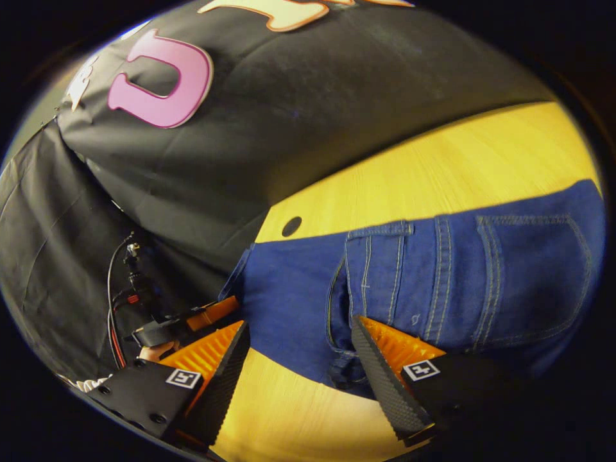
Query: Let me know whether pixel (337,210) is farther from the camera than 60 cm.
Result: No.
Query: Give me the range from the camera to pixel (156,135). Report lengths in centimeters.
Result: I'd say 33.2 cm.
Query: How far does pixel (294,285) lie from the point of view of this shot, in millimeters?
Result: It's 279 mm away.
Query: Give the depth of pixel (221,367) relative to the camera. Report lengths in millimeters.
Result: Looks like 77 mm.
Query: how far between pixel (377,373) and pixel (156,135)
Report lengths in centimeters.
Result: Looks like 57.3 cm.
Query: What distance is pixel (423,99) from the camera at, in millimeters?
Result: It's roughly 227 mm from the lens.
